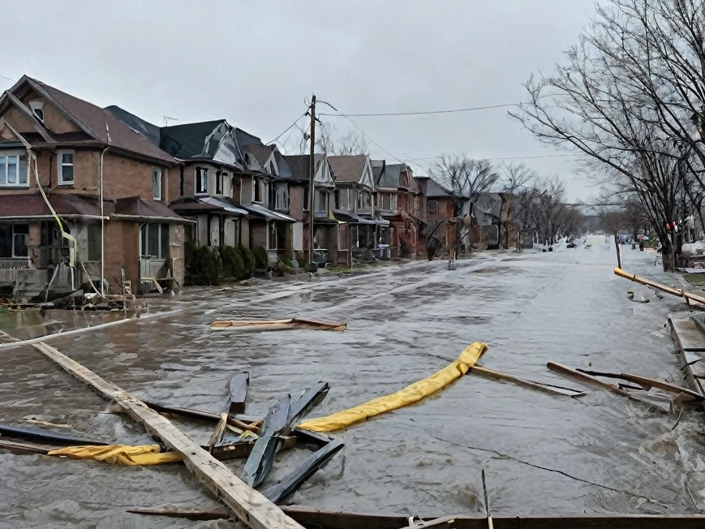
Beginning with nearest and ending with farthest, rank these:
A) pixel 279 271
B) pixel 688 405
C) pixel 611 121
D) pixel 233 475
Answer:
pixel 233 475, pixel 688 405, pixel 611 121, pixel 279 271

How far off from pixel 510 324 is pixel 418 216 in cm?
6106

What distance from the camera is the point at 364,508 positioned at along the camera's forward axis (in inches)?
226

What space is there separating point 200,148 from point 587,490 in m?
32.4

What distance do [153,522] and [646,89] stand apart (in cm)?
2428

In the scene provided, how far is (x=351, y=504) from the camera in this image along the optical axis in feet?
19.1

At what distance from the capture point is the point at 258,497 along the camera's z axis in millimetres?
5404

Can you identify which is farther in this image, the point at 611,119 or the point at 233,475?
the point at 611,119

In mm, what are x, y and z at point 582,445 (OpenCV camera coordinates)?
(2570, 2033, 7426)

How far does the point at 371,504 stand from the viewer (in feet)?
19.1

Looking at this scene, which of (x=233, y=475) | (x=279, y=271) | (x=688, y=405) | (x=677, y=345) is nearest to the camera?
(x=233, y=475)

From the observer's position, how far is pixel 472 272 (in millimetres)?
42482

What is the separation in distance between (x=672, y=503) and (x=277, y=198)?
1588 inches

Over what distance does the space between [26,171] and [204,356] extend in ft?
62.3

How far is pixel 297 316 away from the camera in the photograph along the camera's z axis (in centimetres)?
1903

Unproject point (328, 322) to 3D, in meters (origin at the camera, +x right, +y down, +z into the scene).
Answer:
(-0.61, 1.51, 17.36)

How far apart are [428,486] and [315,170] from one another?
4677 centimetres

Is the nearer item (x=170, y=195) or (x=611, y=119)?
(x=611, y=119)

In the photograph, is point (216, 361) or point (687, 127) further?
point (687, 127)

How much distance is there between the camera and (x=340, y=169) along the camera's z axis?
5985 centimetres

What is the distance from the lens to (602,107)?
2765cm

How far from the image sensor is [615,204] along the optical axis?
2650 inches

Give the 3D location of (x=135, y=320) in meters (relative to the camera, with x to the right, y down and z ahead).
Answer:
(-6.04, 1.55, 18.57)
